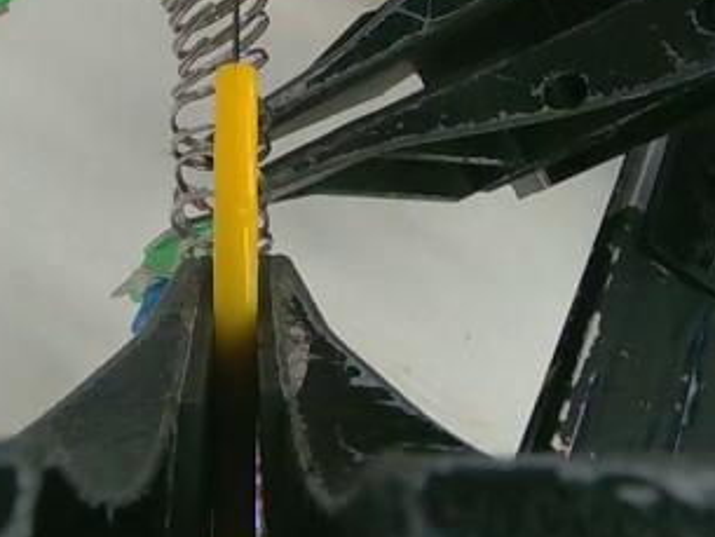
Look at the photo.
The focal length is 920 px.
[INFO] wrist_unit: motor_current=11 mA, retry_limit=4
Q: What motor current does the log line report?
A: The log line reports a motor current of 11 mA.
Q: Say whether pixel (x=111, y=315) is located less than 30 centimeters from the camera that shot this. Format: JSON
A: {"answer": false}
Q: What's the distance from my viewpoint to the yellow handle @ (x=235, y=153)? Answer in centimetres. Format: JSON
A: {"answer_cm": 11.5}
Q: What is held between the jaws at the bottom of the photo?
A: The jaws are holding a yellow rod-like object.
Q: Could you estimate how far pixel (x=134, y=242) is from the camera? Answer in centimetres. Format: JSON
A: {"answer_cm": 40.4}
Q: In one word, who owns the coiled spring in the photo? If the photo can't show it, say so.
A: Unknown
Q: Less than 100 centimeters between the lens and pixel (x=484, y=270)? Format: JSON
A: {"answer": true}
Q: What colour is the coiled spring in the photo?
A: The coiled spring is silver-grey.
